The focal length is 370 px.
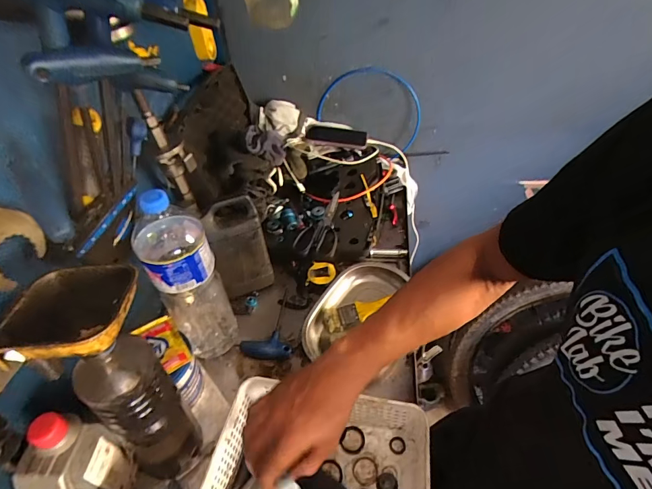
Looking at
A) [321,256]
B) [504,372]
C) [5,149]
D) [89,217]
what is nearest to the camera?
[5,149]

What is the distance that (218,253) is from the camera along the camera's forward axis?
25.17 inches

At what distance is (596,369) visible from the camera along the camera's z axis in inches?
8.98

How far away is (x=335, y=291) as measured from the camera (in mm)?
672

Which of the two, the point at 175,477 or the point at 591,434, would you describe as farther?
the point at 175,477

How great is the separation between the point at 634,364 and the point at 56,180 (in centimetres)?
51.1

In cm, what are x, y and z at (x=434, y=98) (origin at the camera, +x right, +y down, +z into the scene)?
(24.9, -33.6, 86.4)

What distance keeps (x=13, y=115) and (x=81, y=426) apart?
1.062 ft

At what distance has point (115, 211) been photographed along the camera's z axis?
1.462 ft

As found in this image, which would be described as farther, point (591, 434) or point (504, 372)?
point (504, 372)

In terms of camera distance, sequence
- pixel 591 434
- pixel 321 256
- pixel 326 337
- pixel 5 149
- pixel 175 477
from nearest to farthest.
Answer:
pixel 591 434, pixel 5 149, pixel 175 477, pixel 326 337, pixel 321 256

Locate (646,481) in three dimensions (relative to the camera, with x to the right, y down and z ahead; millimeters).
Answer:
(172, 127, 201)

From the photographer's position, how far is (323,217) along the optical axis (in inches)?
29.86

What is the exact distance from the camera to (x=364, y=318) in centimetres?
62.8

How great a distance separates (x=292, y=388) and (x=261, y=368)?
21.7 cm

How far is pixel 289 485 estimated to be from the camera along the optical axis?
1.251 ft

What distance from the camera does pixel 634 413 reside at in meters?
0.202

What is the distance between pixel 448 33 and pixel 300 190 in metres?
0.498

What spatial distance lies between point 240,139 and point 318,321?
36.7 centimetres

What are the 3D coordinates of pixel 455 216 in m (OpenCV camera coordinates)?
(0.394, -0.085, 1.138)

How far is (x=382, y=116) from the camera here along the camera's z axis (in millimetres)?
918

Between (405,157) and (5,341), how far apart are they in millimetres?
871

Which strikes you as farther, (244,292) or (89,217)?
(244,292)
